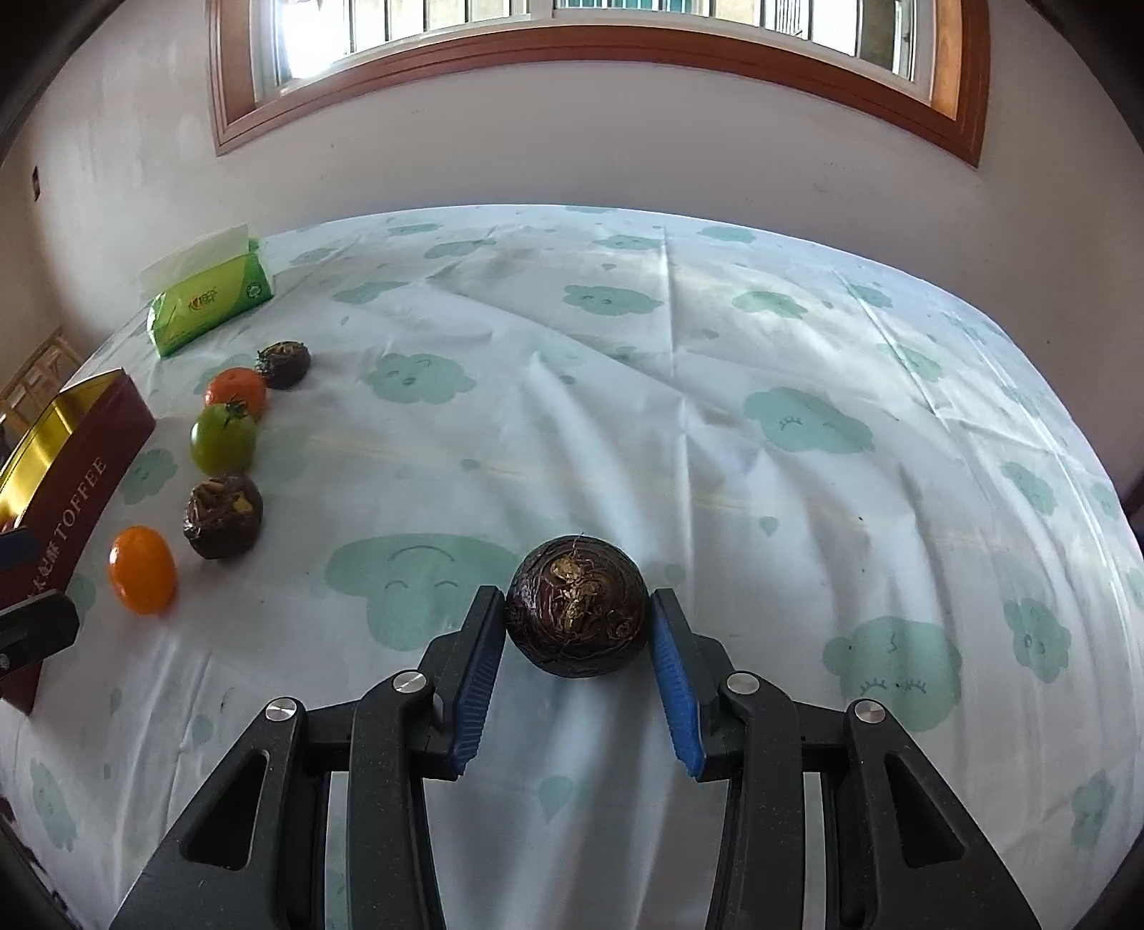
The dark brown fruit seen at (578, 595) has a width of 3.7 cm.
Between the green tomato seen at (224, 434) and the dark brown fruit seen at (578, 595), the more distant from the lens is the green tomato.
In the real scene, the dark brown fruit seen at (578, 595) and the green tomato seen at (224, 434) are separated by 17.3 cm, point to point.
